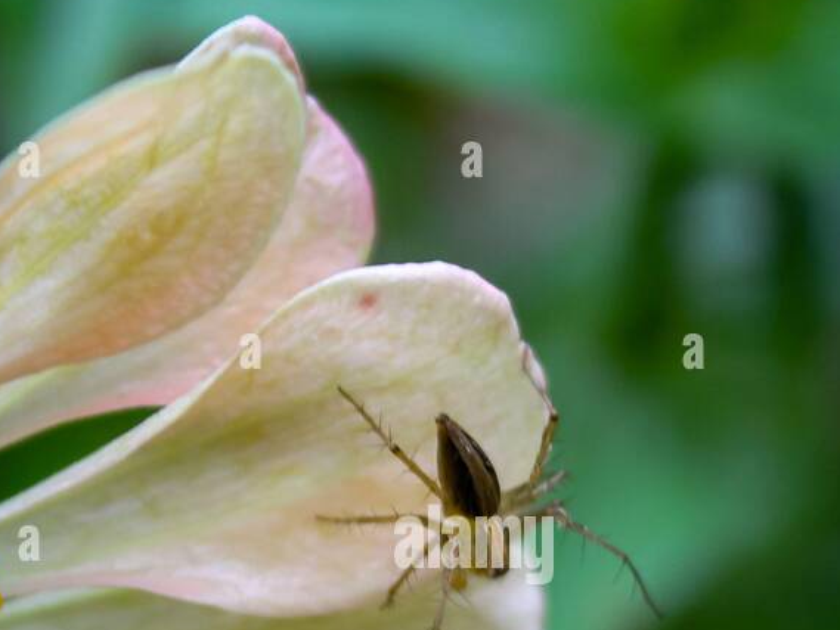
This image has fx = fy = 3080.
Measure how far the yellow petal at pixel (x=275, y=458) and the pale pink petal at pixel (x=167, y=359) are from each other.
7 millimetres
Checking: how far is the spider from my camera right now?
129 millimetres
Can you estimate how far the spot at (x=415, y=555) is from the spider at pixel (x=473, y=508)?
4 millimetres
What depth would a depth sensor at the camera report for the pale pink petal at pixel (x=167, y=359)?
133 millimetres
Camera-to-yellow petal at pixel (x=275, y=458) range?
131 millimetres
